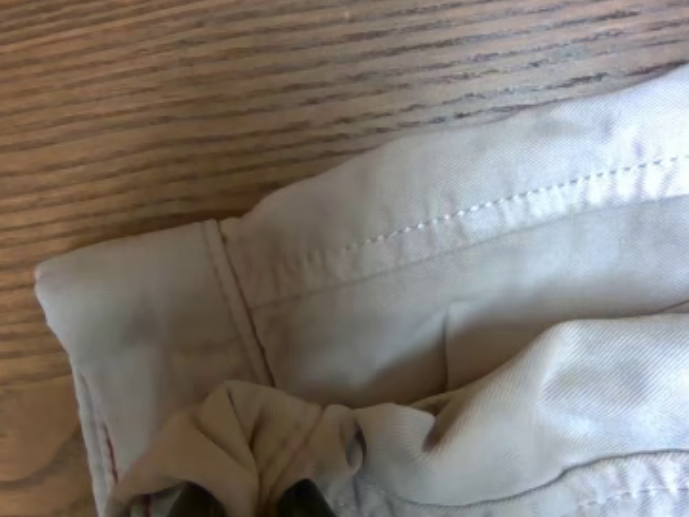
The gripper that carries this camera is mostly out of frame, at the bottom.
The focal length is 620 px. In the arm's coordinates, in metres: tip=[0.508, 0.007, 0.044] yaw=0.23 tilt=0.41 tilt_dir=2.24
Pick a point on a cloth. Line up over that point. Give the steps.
Cloth: at (513, 331)
Going straight down, the gripper lands at: (250, 505)
Offset right in the image ≈ 0.048 m
Offset up in the image ≈ 0.022 m
Image right, in the arm's axes = (cos(yaw), sin(yaw)) = (cos(0.23), sin(0.23)) = (0.974, 0.228)
Image up, in the arm's axes = (-sin(yaw), cos(yaw)) = (-0.228, 0.974)
Move = offset right · image right + offset up · image up = 0.048 · (0.974, 0.228) + 0.022 · (-0.228, 0.974) = (0.042, 0.032) m
Goal = tip + move = (0.508, 0.007) + (0.042, 0.032) = (0.550, 0.039) m
Distance to move = √(0.042² + 0.032²) = 0.053 m
Already lined up (within 0.02 m)? 0.053 ≥ 0.02, so no
